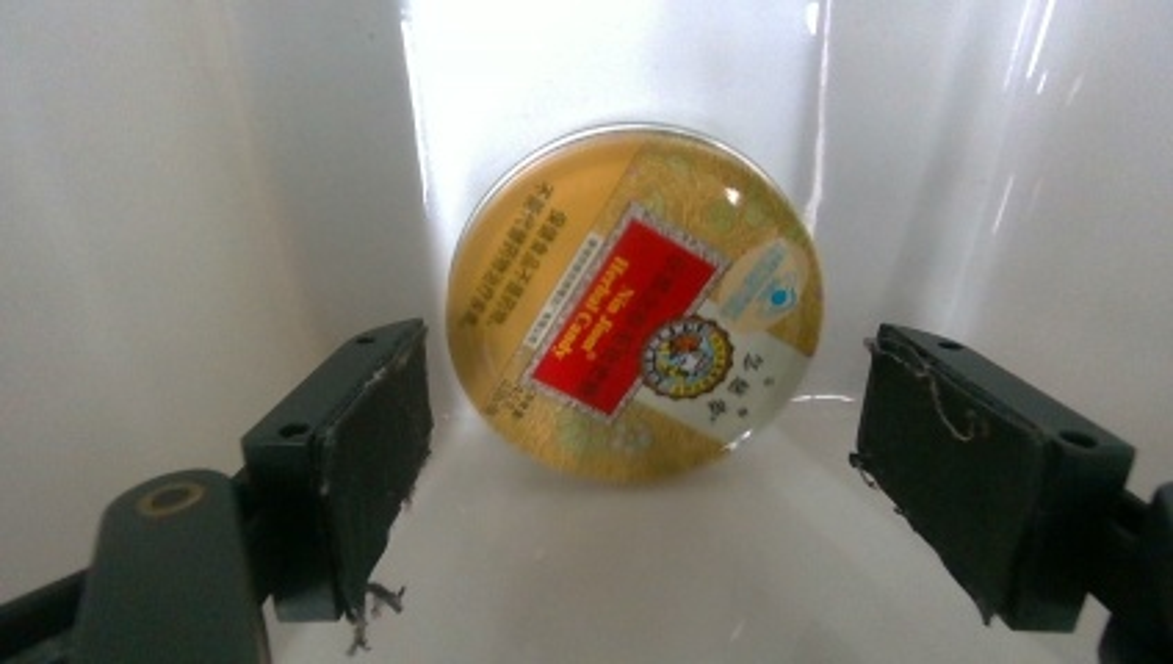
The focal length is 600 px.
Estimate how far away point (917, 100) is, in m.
0.12
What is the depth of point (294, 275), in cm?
13.6
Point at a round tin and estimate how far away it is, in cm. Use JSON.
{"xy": [637, 283], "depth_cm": 10.4}
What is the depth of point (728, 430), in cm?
11.8
